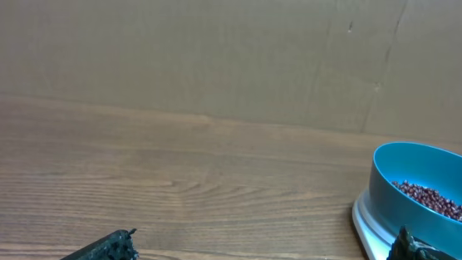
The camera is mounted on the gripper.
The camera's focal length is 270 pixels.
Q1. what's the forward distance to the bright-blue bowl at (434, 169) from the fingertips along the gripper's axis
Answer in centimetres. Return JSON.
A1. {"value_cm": 26.0}

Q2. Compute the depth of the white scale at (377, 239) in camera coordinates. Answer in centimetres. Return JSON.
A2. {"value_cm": 31.3}

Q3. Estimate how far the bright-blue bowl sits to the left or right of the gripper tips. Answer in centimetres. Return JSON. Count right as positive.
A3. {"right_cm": 23.8}

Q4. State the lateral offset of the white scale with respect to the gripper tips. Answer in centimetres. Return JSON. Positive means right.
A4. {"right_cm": 12.9}

